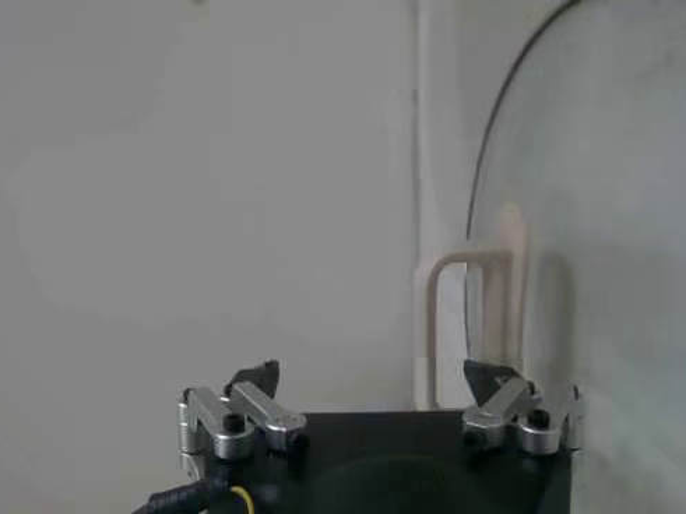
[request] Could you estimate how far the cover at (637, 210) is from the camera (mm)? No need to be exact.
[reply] 163 millimetres
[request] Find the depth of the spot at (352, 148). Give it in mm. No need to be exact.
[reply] 555 millimetres
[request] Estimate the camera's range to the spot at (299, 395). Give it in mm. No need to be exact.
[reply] 610 millimetres
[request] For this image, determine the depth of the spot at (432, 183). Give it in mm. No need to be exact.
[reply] 480 millimetres
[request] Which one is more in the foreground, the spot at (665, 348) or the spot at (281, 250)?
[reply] The spot at (665, 348)
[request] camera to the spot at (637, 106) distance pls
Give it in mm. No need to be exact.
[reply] 161 millimetres
